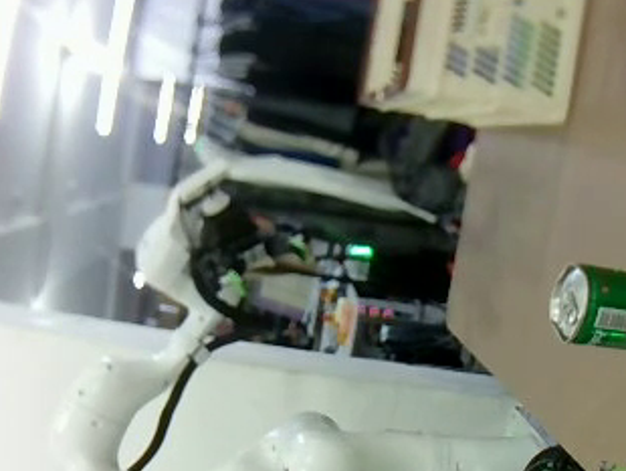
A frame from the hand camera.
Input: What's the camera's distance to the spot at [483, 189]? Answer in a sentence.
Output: It's about 1.11 m away.
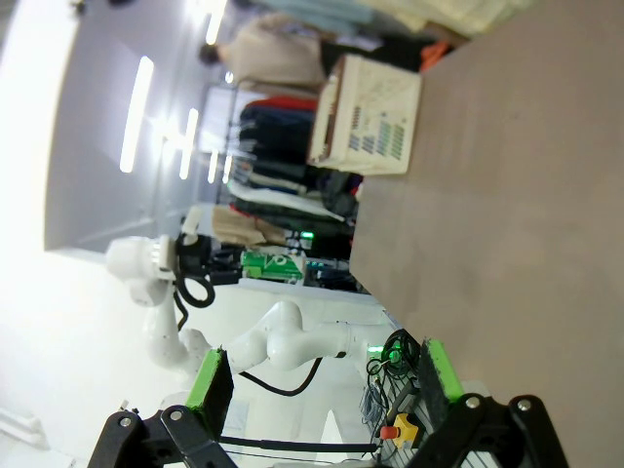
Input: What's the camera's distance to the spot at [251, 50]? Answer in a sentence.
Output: It's about 2.26 m away.
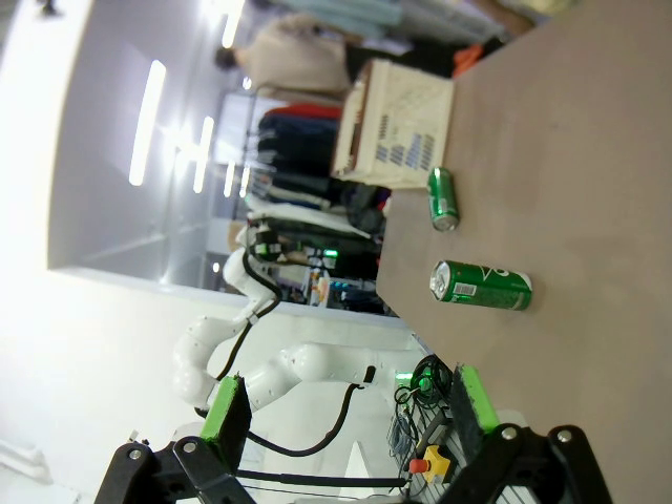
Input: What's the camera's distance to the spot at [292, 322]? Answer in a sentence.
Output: It's about 1.85 m away.
